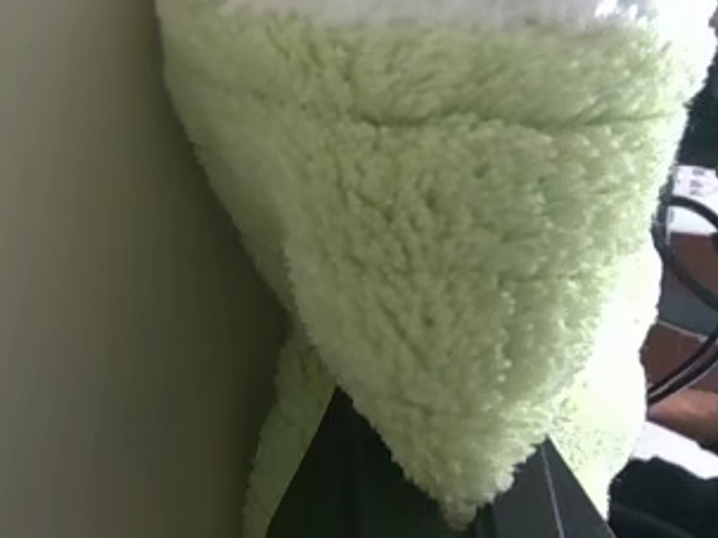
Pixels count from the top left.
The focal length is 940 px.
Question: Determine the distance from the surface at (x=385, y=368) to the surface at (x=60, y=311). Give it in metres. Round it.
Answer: 0.03 metres

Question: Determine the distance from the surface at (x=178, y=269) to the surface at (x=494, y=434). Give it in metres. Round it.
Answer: 0.05 metres

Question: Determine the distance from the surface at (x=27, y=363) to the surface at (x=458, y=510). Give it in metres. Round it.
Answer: 0.05 metres

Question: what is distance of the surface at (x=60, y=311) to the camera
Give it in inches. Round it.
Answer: 4 inches

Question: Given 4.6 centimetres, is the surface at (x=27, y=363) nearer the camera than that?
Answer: no

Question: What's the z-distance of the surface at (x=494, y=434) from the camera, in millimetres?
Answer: 90 millimetres

